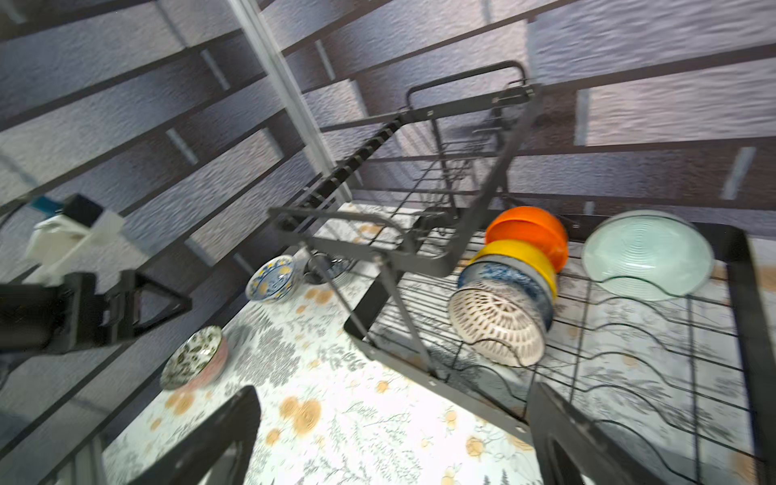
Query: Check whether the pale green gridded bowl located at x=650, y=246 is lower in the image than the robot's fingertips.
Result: No.
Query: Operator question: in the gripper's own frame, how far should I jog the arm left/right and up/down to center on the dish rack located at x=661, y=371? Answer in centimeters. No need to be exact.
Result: Right 28 centimeters and down 15 centimeters.
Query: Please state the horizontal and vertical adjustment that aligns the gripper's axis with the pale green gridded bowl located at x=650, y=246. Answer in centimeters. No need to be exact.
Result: Right 31 centimeters and down 6 centimeters.
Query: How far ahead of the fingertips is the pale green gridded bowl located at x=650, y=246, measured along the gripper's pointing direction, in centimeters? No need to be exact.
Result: 23 centimeters.
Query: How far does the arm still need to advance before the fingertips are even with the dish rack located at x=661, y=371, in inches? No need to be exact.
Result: 6 inches.
